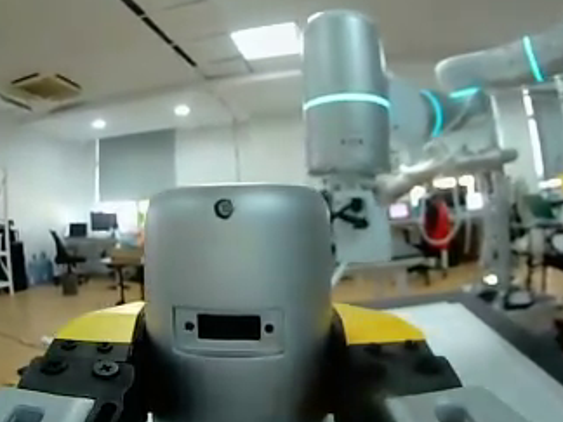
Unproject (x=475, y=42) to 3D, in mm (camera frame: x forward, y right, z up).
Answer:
(3411, 2236, 1772)

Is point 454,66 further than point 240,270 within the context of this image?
Yes

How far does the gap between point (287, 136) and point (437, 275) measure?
2725 millimetres

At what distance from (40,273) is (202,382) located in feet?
18.81

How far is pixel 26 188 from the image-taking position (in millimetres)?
4418

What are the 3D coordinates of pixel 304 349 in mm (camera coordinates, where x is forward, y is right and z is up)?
(83, 6, -33)

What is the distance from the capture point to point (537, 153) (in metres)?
4.02

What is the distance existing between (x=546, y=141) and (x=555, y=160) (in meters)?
0.28

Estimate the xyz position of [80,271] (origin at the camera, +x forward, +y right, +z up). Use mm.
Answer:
(4906, -2953, -1017)

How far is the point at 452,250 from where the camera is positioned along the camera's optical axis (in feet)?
15.07

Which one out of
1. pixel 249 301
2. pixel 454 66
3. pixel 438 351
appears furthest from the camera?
pixel 454 66

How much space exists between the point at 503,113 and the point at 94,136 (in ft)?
20.18

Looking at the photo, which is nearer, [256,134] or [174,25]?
[174,25]

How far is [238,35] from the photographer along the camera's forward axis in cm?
307.4

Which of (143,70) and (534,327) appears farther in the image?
(143,70)

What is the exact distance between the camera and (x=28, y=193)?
443.8 centimetres

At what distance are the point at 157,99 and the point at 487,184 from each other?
383.1 cm

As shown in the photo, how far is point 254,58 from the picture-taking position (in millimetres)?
3642

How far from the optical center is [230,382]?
0.08 meters

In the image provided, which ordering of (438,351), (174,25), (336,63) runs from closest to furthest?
(336,63) < (438,351) < (174,25)

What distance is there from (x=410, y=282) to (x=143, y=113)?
13.413 feet

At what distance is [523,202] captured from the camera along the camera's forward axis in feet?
7.36

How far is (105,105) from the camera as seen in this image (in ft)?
14.02
